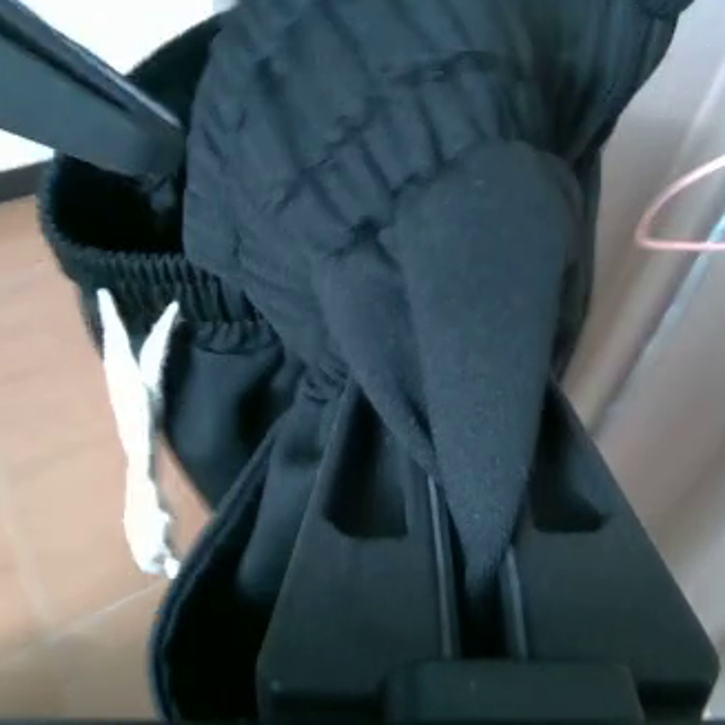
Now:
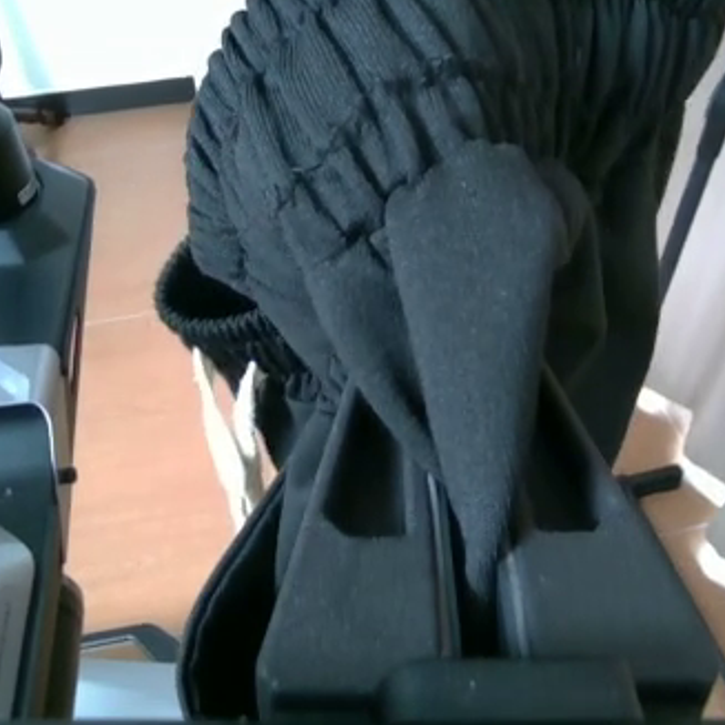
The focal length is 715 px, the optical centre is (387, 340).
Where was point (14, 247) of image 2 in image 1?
out of view
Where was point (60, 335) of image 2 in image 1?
out of view
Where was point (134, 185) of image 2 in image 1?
out of view
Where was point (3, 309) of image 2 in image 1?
out of view
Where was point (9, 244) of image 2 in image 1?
out of view
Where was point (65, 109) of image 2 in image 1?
out of view
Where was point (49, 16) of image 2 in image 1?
out of view
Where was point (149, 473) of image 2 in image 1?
out of view
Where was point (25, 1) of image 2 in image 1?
out of view
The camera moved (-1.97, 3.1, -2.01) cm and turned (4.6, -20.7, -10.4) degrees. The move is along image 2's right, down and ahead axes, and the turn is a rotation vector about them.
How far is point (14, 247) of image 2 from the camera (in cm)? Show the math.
Same point in image 1: out of view, so can't triangulate
Depth by eye ≈ 53.0 cm
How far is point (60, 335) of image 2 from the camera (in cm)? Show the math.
Same point in image 1: out of view, so can't triangulate
Depth by eye ≈ 48.9 cm
